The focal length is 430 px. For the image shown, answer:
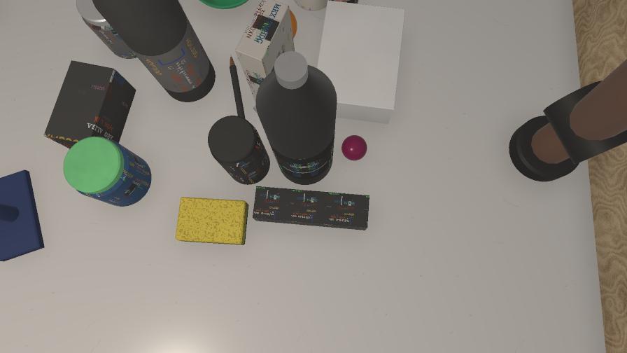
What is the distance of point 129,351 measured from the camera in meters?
0.633

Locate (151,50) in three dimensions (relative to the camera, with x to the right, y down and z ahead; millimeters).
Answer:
(-208, -162, 553)

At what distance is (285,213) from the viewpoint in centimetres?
63.4

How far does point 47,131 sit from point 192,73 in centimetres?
22.6

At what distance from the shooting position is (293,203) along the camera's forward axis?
25.07 inches

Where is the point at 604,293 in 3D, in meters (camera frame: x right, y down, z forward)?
(0.422, 0.170, 0.625)

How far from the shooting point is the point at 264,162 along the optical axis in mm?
637

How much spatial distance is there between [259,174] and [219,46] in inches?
9.91

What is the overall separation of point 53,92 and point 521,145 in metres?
0.763

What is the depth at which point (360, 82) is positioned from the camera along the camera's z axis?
0.651m

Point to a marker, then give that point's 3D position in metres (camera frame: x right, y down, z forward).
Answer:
(236, 88), at (-0.126, -0.144, 0.710)

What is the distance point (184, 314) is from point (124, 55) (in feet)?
1.418

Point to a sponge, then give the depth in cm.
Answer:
[212, 220], 64.3 cm

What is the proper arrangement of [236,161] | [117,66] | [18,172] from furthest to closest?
1. [117,66]
2. [18,172]
3. [236,161]

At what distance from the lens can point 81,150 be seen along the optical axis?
1.935ft

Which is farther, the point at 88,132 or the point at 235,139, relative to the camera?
the point at 88,132

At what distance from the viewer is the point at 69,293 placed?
65.3 centimetres

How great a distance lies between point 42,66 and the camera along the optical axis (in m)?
0.739

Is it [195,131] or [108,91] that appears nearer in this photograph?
[108,91]

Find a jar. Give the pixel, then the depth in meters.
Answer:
(107,171), 0.582 meters
